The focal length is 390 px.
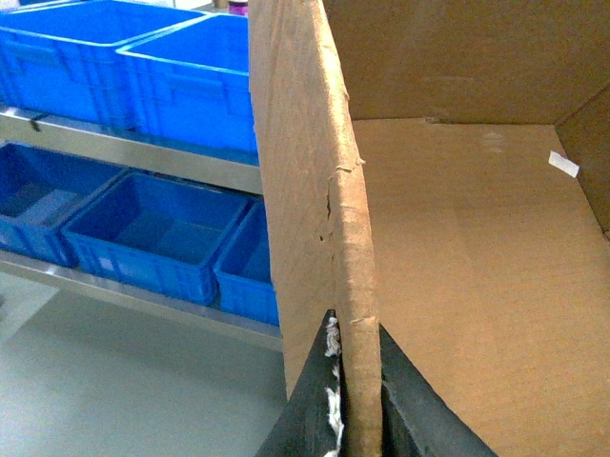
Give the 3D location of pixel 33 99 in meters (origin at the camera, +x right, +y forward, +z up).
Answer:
(-0.579, 0.792, 0.287)

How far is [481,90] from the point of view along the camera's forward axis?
1.052 feet

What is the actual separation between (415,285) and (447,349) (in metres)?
0.050

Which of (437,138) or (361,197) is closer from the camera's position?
(361,197)

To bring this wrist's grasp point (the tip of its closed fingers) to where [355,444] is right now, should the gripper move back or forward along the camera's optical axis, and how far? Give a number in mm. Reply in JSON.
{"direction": "back", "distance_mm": 32}

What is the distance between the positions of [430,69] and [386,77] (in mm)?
33

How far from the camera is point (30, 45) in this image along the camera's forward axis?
2.236 ft

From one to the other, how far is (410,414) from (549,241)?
323mm

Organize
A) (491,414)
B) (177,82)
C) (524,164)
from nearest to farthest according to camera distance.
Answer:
(491,414), (524,164), (177,82)

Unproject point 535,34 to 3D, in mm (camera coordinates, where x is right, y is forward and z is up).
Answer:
(156, 270, 144)

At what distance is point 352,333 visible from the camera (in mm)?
73

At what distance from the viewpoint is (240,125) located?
0.681 m

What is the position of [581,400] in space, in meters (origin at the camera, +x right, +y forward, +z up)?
(0.191, 0.273, -0.116)

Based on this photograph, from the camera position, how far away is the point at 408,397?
6.6 cm

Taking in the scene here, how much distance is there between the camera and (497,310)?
28.9 centimetres

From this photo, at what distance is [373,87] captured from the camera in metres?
0.300

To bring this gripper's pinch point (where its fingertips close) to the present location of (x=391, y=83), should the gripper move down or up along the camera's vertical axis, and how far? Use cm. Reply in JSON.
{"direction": "up", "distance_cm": 14.3}

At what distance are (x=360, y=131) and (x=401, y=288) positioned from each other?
0.456ft

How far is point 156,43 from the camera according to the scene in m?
0.769

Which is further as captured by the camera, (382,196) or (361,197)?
(382,196)

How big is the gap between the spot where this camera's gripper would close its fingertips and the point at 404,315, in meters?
0.184

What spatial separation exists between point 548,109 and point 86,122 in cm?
81.1

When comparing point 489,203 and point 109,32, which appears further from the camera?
point 109,32

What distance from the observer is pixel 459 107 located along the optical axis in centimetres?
33.7

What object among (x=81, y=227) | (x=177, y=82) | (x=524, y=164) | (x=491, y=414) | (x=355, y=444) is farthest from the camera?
(x=81, y=227)

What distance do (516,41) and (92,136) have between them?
74.0 centimetres

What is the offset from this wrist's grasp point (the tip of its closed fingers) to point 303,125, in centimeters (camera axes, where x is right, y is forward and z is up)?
(-1.2, 0.8, 5.4)
